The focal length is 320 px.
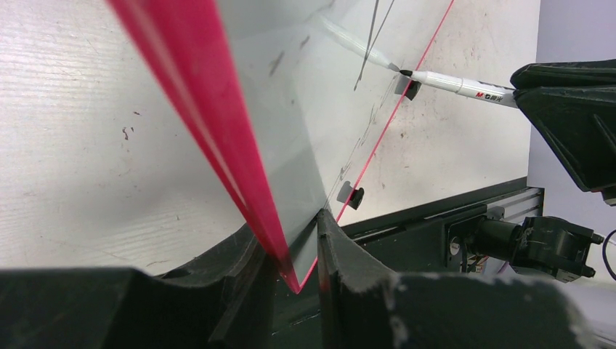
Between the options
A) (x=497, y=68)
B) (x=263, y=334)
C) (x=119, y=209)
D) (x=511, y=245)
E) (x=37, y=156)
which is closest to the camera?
(x=263, y=334)

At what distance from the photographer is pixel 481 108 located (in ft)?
1.69

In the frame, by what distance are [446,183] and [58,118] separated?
0.46m

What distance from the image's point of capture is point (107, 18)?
202 millimetres

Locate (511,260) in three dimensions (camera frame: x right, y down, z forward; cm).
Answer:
(30.4, 12.1, 46.1)

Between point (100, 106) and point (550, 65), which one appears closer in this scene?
point (550, 65)

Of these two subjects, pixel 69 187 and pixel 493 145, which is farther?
pixel 493 145

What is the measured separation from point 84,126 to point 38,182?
43mm

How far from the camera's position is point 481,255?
534 mm

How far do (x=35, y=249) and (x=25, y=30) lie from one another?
0.13m

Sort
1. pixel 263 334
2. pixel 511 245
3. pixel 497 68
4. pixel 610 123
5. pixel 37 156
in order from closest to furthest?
pixel 263 334
pixel 610 123
pixel 37 156
pixel 511 245
pixel 497 68

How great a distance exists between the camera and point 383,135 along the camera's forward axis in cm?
37.6

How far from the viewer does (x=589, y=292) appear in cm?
59.0

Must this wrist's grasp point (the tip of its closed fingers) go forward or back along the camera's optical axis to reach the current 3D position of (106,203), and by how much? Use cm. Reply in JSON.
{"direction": "forward", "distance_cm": 6.5}

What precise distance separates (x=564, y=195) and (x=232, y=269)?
0.84m

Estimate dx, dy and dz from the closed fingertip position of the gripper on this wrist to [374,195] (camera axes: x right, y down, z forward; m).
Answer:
(0.087, 0.003, 0.228)

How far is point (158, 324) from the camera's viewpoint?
0.125 ft

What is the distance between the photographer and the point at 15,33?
0.18m

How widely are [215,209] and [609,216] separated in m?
0.78

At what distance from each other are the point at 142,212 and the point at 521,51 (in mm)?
683

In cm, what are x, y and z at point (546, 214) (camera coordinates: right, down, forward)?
(54.9, 8.3, 71.0)

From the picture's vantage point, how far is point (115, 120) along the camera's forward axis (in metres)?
0.21

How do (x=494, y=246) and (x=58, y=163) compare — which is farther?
(x=494, y=246)

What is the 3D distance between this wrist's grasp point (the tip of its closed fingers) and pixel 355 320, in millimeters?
111

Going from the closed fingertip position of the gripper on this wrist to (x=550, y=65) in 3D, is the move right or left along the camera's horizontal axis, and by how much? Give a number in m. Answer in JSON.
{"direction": "right", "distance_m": 0.141}

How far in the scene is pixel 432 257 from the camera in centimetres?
47.0

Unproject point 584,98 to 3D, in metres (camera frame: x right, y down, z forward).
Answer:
(0.142, -0.041, 0.159)
